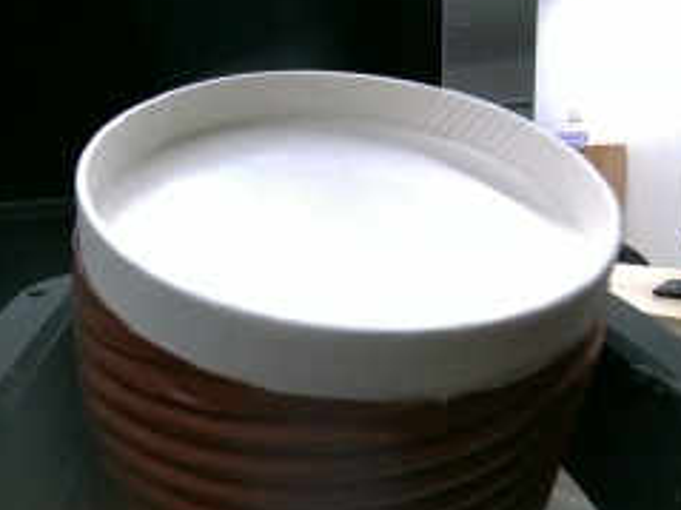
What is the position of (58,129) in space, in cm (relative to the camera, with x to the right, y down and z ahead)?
(-59.2, -26.5, 123.8)

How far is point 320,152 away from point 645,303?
159.6 centimetres

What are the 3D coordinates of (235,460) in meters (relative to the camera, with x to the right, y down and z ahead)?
(-0.010, 0.020, 0.060)

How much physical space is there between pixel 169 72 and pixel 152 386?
1443 millimetres

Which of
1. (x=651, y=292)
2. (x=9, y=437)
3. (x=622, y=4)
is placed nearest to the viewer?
(x=9, y=437)

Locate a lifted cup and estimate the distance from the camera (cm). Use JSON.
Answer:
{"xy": [334, 360], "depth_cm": 5.7}

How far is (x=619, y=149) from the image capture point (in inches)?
170.88

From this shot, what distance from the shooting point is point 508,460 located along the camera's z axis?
6.7cm

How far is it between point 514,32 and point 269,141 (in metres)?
5.341

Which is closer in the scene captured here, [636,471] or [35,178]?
[636,471]

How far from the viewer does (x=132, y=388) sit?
0.062 m

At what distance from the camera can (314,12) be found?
4.694 ft

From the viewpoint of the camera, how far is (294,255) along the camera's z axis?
71mm

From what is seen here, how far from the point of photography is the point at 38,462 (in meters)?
0.066

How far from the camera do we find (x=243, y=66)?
4.946 ft

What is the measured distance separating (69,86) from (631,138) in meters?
3.988

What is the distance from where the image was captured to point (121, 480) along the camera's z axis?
6.6 cm

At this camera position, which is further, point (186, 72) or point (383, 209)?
point (186, 72)
